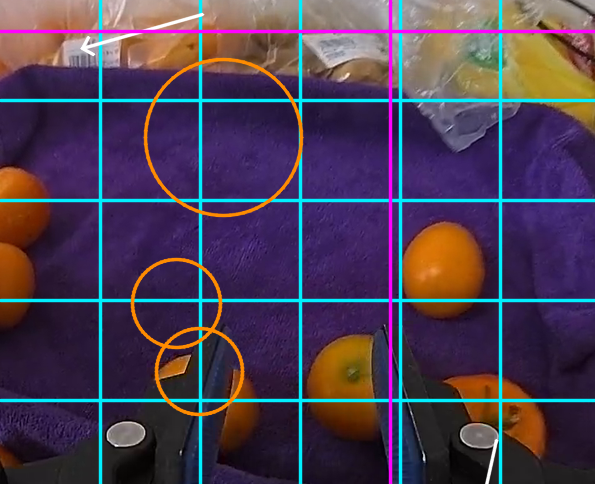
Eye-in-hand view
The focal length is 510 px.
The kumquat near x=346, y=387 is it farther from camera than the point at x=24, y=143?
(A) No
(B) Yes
A
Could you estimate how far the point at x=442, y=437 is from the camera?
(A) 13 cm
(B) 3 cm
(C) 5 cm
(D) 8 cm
D
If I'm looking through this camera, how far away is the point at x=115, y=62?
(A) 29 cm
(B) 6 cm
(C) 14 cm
A
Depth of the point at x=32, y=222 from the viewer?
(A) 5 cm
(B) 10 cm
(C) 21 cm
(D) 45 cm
C
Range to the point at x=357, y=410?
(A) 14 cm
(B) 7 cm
A
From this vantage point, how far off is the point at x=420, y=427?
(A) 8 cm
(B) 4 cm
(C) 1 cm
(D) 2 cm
A
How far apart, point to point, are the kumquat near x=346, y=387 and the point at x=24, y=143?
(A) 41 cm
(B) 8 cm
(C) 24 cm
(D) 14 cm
C
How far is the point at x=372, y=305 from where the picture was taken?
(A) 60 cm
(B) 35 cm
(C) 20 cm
C
